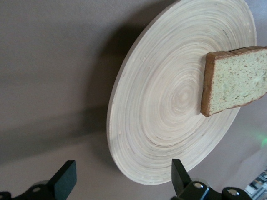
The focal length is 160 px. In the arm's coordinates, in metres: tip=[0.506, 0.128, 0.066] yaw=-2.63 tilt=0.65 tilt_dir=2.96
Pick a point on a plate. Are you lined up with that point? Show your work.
Plate: at (167, 117)
Going straight down, the gripper lands at: (113, 146)
Offset right in the picture ≈ 0.110 m
Offset up in the picture ≈ -0.017 m (as if seen from straight overhead; perspective puts the point's pixel above the landing spot)
Picture right, in the arm's axes = (cos(yaw), sin(yaw)) = (cos(-2.63), sin(-2.63)) = (-0.872, -0.490)
Picture up, in the arm's axes = (-sin(yaw), cos(yaw)) = (0.490, -0.872)
Move = offset right × picture right + offset up × picture up = 0.110 × (-0.872, -0.490) + (-0.017) × (0.490, -0.872) = (-0.104, -0.039) m
New position = tip + move = (0.506, 0.128) + (-0.104, -0.039) = (0.402, 0.089) m
Distance to move = √((-0.104)² + (-0.039)²) = 0.111 m
Lined up (within 0.02 m)? 0.111 ≥ 0.02, so no
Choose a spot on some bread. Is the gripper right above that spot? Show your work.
Bread: at (235, 81)
Going straight down, the gripper lands at: (113, 146)
Offset right in the picture ≈ 0.231 m
Offset up in the picture ≈ 0.032 m
Picture right, in the arm's axes = (cos(yaw), sin(yaw)) = (cos(-2.63), sin(-2.63)) = (-0.872, -0.490)
Picture up, in the arm's axes = (-sin(yaw), cos(yaw)) = (0.490, -0.872)
Move = offset right × picture right + offset up × picture up = 0.231 × (-0.872, -0.490) + 0.032 × (0.490, -0.872) = (-0.186, -0.141) m
New position = tip + move = (0.506, 0.128) + (-0.186, -0.141) = (0.320, -0.013) m
Distance to move = √((-0.186)² + (-0.141)²) = 0.233 m
Lined up (within 0.02 m)? 0.233 ≥ 0.02, so no
